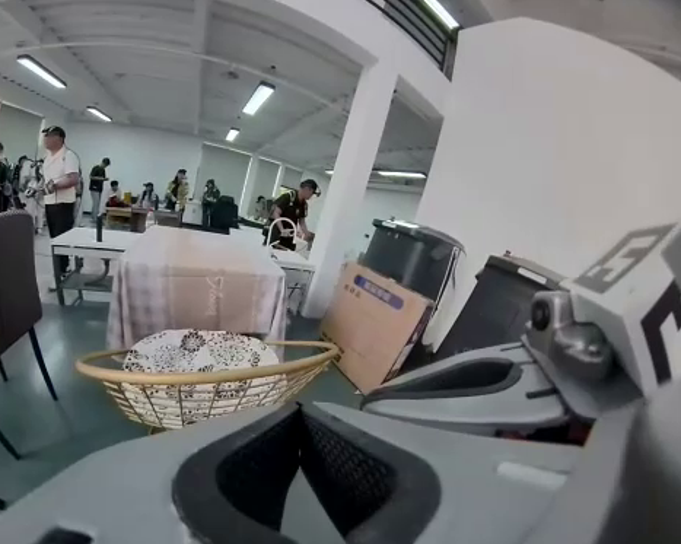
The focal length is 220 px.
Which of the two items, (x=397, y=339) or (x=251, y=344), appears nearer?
(x=251, y=344)

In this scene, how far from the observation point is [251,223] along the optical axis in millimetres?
5124

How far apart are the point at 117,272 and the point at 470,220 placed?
2.285m

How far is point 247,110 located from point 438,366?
3899mm

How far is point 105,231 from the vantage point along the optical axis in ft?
3.497

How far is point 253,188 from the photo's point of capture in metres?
5.212

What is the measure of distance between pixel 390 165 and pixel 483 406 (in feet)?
18.316

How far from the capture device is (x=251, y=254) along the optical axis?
990 millimetres

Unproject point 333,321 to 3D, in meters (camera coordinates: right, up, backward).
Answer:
(-0.047, -0.354, -1.550)

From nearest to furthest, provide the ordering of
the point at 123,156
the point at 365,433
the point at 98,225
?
the point at 365,433 < the point at 98,225 < the point at 123,156

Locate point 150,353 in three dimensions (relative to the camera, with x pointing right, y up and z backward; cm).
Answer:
(-48.3, -20.5, -41.2)

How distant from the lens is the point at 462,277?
1.807 metres

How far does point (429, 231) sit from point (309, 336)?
1.169 metres

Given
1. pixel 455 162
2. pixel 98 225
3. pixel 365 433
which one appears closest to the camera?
pixel 365 433

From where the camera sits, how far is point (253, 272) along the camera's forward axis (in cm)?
78.2

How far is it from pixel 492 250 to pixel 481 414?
1.952m

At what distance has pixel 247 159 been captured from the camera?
5130 millimetres

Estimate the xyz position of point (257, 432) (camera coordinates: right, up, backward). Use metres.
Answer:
(-0.028, -0.057, -0.062)

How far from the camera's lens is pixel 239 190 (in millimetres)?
5238

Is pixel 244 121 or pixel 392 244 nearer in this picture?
pixel 392 244

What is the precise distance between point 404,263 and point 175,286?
1.282 m

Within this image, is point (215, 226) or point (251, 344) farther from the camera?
point (215, 226)

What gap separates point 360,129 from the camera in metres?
1.629
